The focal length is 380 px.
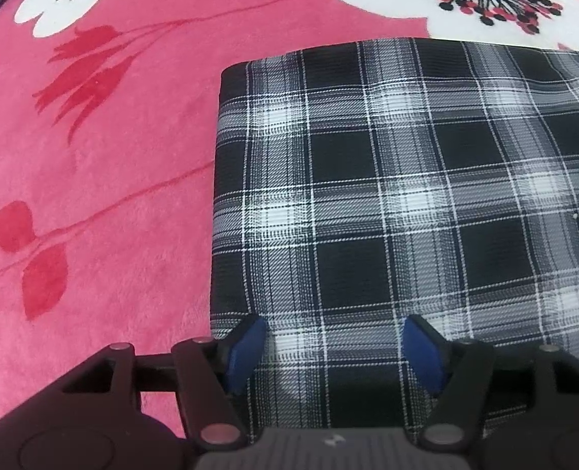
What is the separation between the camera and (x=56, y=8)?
306mm

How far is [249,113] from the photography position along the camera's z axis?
19.7 centimetres

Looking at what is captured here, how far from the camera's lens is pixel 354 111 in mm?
186

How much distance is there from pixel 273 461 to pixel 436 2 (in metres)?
0.30

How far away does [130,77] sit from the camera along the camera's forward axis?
0.809ft

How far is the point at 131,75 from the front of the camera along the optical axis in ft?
0.81

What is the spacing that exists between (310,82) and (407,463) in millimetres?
189

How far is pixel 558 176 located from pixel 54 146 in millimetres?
325

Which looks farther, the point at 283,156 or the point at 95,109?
the point at 95,109

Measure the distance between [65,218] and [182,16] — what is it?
0.18 metres

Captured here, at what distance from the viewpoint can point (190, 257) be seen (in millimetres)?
198

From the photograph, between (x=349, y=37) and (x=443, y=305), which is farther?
(x=349, y=37)

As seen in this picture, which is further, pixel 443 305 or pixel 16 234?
pixel 16 234

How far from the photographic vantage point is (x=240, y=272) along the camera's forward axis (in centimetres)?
17.2

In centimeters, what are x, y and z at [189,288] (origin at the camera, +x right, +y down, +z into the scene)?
(-5.3, 2.8, 19.3)

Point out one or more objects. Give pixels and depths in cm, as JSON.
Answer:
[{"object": "pink fleece flower-print blanket", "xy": [75, 192], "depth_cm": 22.4}, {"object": "folded black-and-white plaid cloth", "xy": [431, 213], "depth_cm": 16.3}]

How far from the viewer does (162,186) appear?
0.21 meters

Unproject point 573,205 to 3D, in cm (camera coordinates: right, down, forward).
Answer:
(13.8, -1.5, 14.8)
